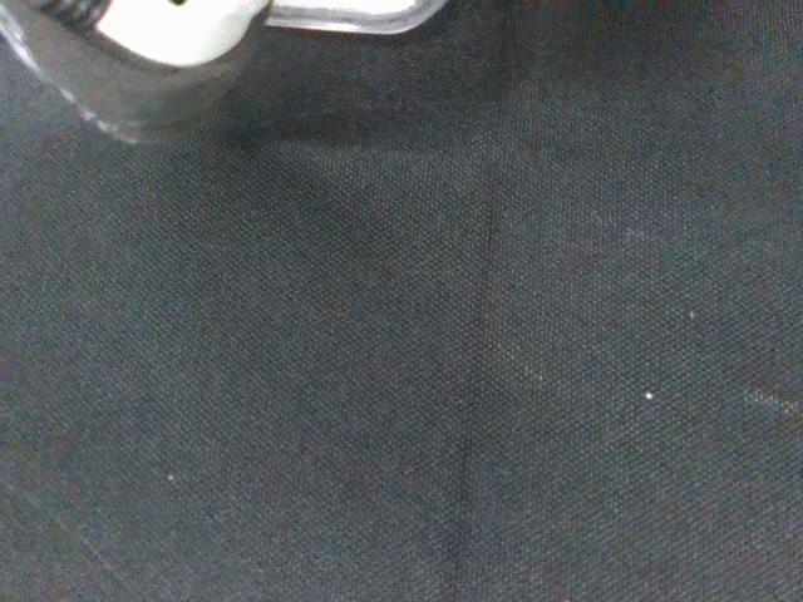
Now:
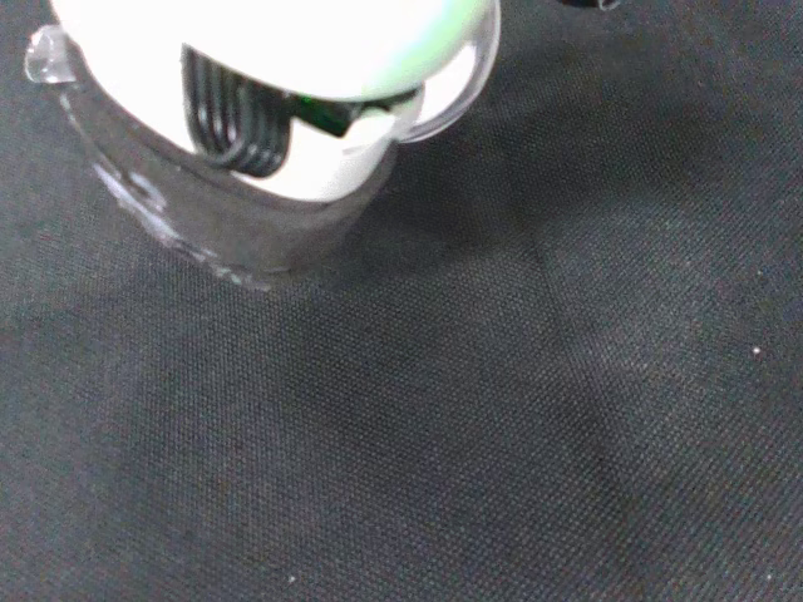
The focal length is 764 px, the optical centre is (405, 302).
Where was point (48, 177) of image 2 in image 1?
out of view
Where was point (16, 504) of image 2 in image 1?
out of view
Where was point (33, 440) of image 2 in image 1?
out of view
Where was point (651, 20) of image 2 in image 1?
out of view
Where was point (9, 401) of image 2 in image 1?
out of view
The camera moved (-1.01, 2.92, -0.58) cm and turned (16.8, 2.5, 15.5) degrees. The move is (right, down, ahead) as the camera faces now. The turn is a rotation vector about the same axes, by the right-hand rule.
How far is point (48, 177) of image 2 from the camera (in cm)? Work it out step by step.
Match in image 1: out of view, so can't triangulate
Depth ≈ 15.6 cm
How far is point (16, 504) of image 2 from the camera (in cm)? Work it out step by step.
Match in image 1: out of view, so can't triangulate
Depth ≈ 11.9 cm
